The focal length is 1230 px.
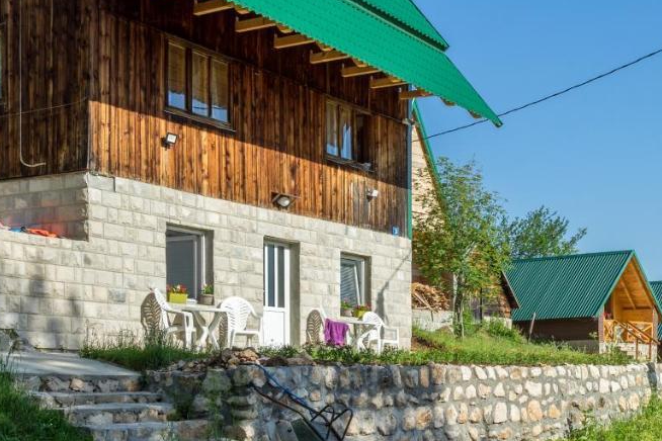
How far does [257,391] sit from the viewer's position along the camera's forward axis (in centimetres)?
1208

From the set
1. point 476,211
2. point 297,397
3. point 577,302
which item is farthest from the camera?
point 577,302

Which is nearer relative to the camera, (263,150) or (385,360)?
(385,360)

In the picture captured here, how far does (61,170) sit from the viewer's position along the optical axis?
16425 millimetres

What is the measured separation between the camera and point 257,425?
11.9 metres

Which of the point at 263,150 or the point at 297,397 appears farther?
the point at 263,150

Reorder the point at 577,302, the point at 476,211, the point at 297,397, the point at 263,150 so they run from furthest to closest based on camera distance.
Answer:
the point at 577,302 > the point at 476,211 > the point at 263,150 > the point at 297,397

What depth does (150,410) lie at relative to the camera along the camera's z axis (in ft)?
38.0

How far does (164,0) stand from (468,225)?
624 inches

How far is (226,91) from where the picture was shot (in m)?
18.7

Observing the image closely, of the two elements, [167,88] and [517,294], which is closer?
[167,88]

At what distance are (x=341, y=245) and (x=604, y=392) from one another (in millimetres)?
5106

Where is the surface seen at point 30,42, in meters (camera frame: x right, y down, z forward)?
(-4.12, -2.45, 16.95)

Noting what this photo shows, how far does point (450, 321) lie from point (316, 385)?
2009 centimetres

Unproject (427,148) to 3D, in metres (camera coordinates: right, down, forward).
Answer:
(2.53, -1.89, 31.92)

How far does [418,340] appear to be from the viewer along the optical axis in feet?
81.0

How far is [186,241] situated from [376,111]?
18.9 ft

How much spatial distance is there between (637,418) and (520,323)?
22526mm

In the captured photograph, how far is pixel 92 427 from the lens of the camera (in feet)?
34.9

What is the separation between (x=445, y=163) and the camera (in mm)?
33507

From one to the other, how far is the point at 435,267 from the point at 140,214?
16.0 metres

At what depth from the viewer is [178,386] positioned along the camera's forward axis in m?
12.1

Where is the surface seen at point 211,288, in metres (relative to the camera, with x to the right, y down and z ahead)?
(-1.75, 0.99, 18.11)
